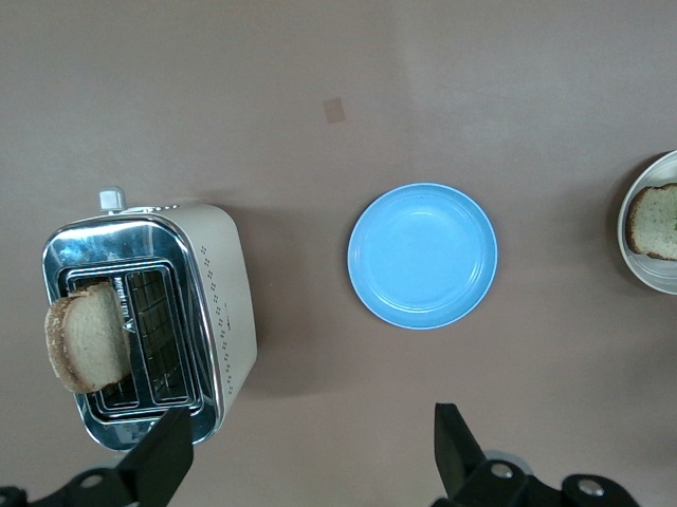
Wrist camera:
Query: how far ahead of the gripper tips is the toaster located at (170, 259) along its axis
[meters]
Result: 0.226 m.
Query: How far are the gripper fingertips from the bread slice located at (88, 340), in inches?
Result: 12.3 in.
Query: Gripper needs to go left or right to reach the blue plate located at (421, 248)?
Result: Right.
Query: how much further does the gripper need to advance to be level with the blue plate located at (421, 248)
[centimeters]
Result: 39.9 cm.
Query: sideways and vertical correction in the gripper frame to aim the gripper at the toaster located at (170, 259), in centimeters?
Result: 15.2 cm to the left, 4.1 cm up.
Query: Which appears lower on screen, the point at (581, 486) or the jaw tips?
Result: The point at (581, 486).
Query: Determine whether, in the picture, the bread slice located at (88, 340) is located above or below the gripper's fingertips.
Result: Above.
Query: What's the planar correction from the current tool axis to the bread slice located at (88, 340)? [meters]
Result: 0.227 m to the left, 0.034 m down.
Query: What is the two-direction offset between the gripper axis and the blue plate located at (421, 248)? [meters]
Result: 0.118 m to the right, 0.040 m up.
